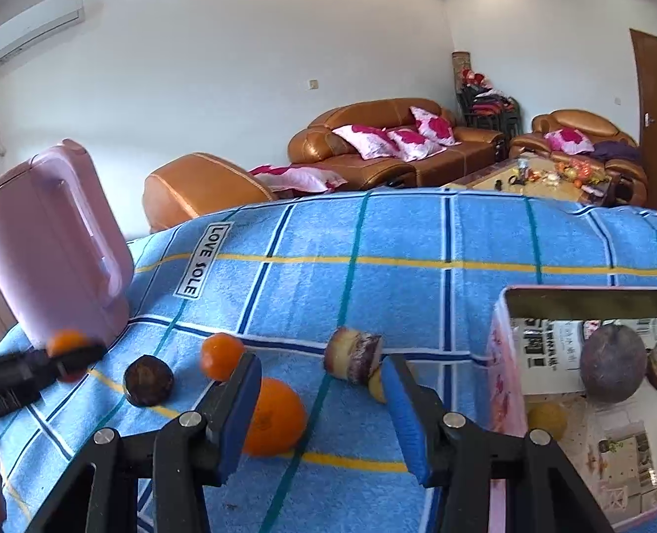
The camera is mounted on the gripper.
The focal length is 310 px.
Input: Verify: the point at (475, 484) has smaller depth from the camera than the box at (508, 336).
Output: yes
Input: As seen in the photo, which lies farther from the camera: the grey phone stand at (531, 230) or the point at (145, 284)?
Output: not in frame
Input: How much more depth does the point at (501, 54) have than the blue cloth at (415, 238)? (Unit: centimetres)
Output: 250 cm
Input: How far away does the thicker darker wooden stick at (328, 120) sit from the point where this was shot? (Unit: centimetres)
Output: not found
